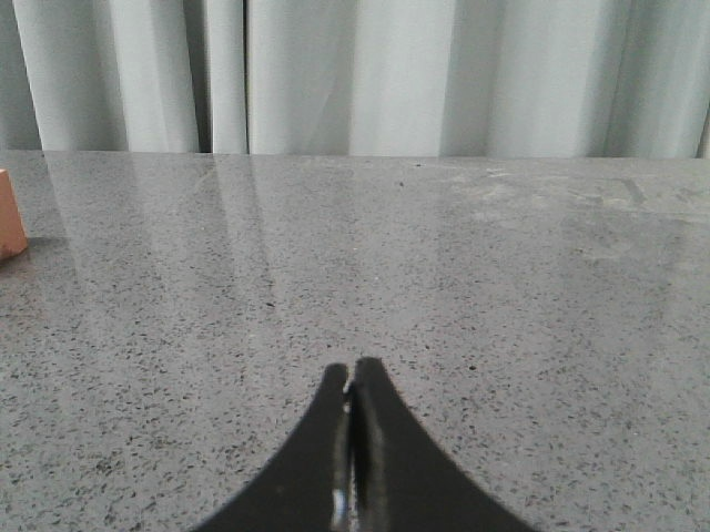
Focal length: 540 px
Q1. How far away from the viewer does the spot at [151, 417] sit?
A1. 23.8 cm

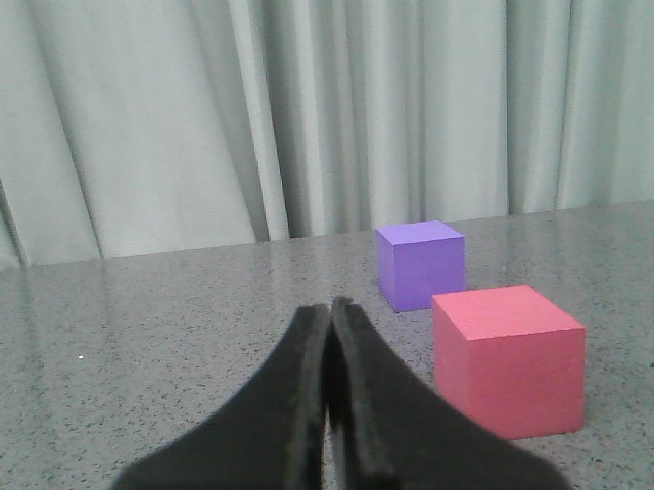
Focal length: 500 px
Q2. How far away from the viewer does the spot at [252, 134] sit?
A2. 64.3 cm

